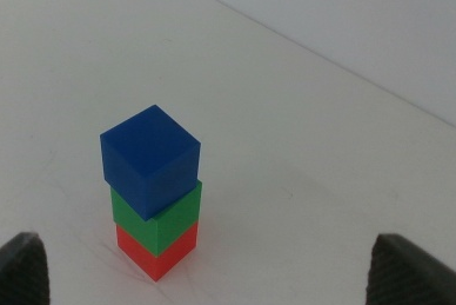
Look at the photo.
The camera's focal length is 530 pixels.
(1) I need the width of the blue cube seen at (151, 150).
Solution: Roughly 71 mm.
